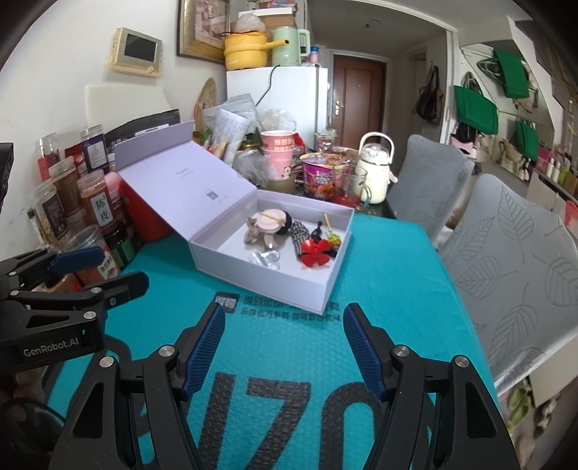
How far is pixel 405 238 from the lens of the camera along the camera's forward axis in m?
0.419

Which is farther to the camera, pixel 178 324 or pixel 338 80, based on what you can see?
pixel 338 80

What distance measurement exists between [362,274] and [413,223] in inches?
8.89

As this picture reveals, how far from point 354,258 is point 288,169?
31.8 centimetres

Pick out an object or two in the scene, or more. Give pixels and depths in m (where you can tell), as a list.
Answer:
- white kettle (374, 163): 0.510 m
- pale lavender gift box (260, 285): 0.309 m
- red canister (144, 209)
- round pink-lidded jar (271, 221): 0.387 m
- red flower clip (317, 252): 0.352 m

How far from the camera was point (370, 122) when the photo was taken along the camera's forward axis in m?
3.192

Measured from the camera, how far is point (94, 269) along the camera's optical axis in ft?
0.865

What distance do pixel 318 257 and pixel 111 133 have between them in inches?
21.05

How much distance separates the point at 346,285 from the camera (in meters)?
0.333

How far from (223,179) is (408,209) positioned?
68.1cm

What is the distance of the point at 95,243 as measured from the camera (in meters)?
0.264

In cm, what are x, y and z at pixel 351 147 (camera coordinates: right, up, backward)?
(118.5, 174.4, -352.5)

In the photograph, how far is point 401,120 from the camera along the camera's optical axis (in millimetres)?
2505

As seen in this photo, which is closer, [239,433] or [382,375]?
[382,375]

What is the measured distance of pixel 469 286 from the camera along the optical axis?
0.359 m

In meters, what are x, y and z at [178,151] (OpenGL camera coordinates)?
(-0.236, 0.214, -0.427)

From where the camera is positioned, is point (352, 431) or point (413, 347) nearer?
point (352, 431)

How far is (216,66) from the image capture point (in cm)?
84.6
